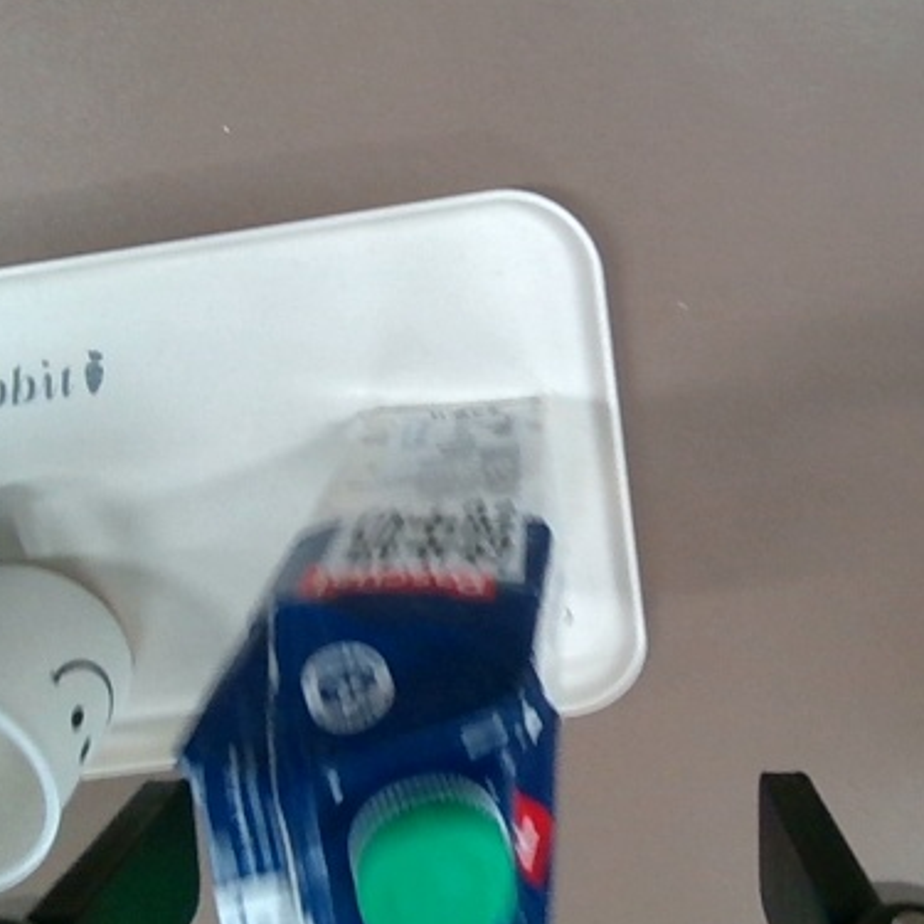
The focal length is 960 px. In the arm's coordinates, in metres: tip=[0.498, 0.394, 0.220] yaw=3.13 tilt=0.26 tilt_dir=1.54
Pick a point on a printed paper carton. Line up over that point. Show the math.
Printed paper carton: pixel (402, 784)
Spot straight below the gripper: (481, 741)
Offset right in the picture: about -0.013 m
Offset up in the picture: about -0.001 m
Picture right, in the arm's axes = (cos(yaw), sin(yaw)) = (cos(3.13), sin(3.13)) = (-1.000, 0.012)
Picture up, in the arm's axes = (-sin(yaw), cos(yaw)) = (-0.012, -1.000)
Move = offset right * picture right + offset up * picture up = -0.013 * (-1.000, 0.012) + (-0.001) * (-0.012, -1.000) = (0.013, 0.001) m
Goal = tip + move = (0.498, 0.394) + (0.013, 0.001) = (0.511, 0.395) m
Length of the move = sqrt(0.013^2 + 0.001^2) = 0.013 m
Lined up to begin with (within 0.02 m)? 0.013 < 0.02, so yes
